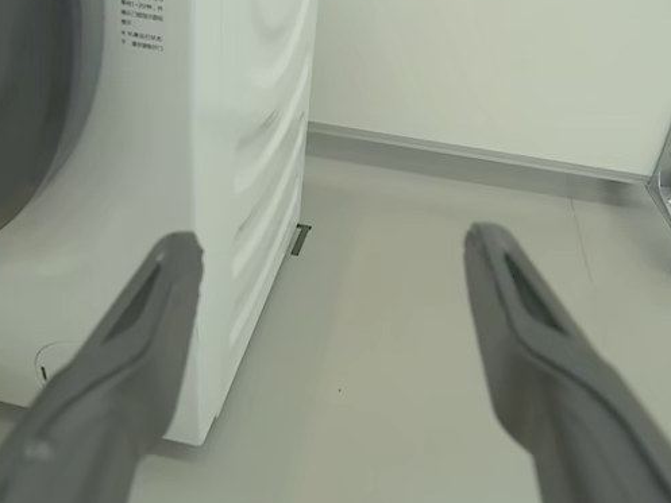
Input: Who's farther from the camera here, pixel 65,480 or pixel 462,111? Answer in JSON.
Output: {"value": "pixel 462,111"}
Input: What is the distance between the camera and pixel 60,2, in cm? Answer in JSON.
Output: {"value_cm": 37.1}
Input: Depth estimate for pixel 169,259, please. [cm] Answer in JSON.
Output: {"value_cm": 10.1}
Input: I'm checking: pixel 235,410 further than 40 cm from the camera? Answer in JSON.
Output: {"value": true}
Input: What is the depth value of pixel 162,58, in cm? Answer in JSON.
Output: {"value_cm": 42.6}
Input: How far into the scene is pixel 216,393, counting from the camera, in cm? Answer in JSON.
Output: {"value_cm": 67.7}
